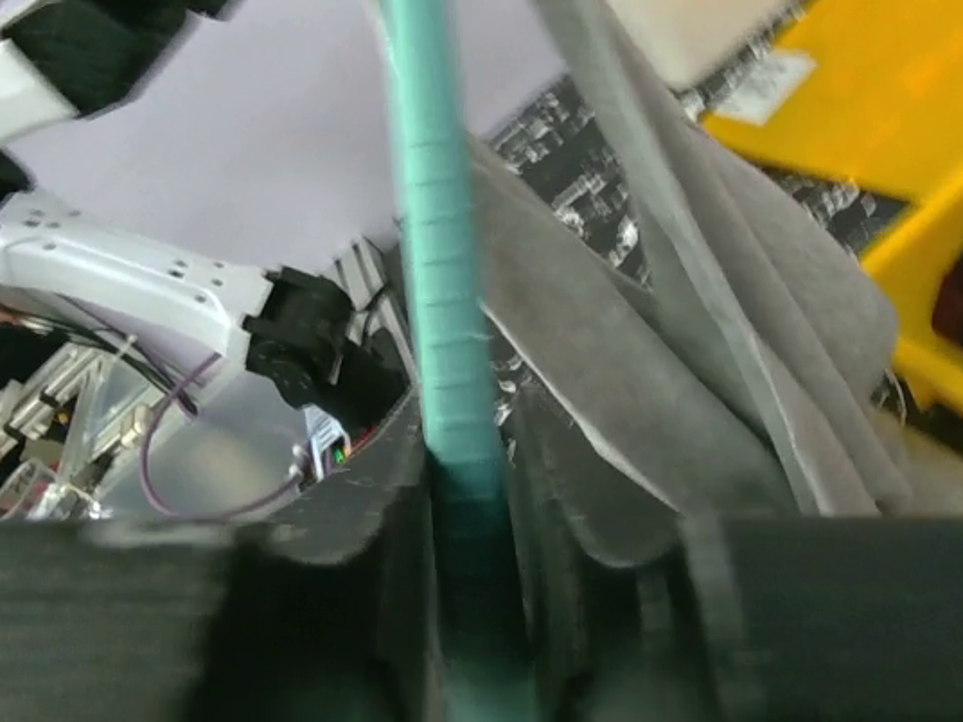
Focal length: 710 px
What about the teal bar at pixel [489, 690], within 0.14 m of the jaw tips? Yep
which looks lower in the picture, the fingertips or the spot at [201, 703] The spot at [201, 703]
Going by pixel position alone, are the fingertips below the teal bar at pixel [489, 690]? Nope
